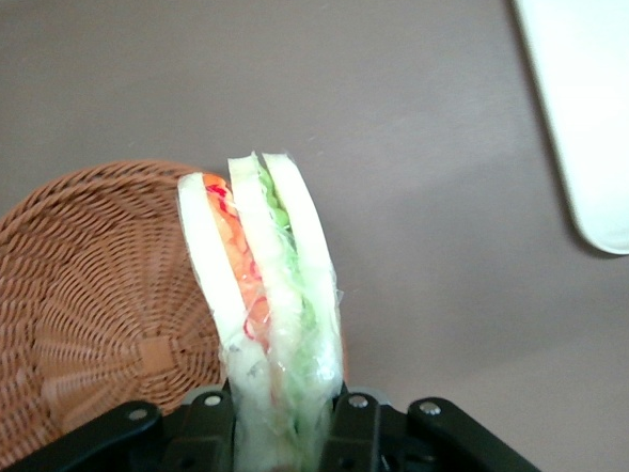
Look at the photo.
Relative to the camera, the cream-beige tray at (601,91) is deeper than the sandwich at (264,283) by 17.8 cm.
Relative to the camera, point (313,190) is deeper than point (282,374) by 21.3 cm.
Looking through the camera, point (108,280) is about 33.3 cm away.
